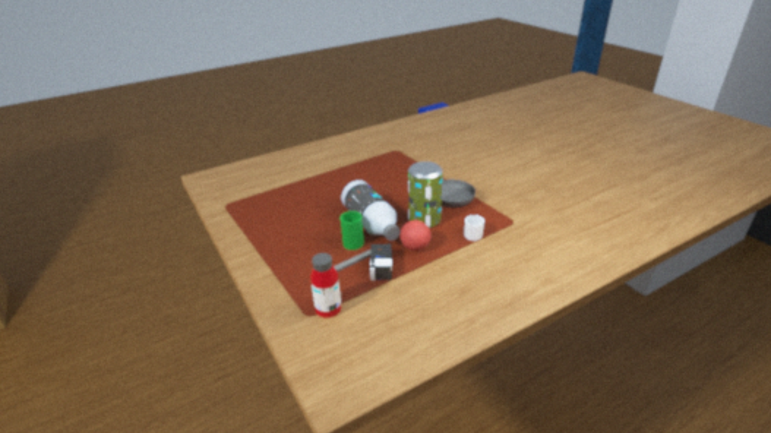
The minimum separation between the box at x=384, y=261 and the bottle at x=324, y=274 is 3 inches.
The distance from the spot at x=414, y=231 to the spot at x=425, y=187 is 4 inches.
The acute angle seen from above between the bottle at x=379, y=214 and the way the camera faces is 26 degrees.
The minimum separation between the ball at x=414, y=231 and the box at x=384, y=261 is 1 inch.
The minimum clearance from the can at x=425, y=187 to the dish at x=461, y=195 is 1 inch.
